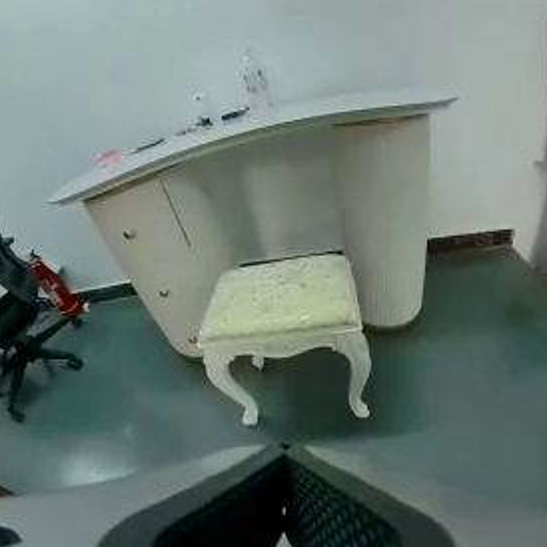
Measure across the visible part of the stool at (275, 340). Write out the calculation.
True size ≈ 35.9 cm
Edges: (200, 346), (362, 334)
Size in pixels = √((362 - 200)² + (346 - 334)²) = 162 px
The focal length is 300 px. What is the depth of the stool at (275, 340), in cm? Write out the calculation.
Depth = focal length · true size / size in pixels = 300 · 35.9 / 162 = 66.5 cm
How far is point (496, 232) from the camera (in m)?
1.343
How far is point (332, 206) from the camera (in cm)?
133.5
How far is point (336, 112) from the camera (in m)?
0.611
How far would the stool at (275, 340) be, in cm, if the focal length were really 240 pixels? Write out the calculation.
Depth = focal length · true size / size in pixels = 240 · 35.9 / 162 = 53.2 cm
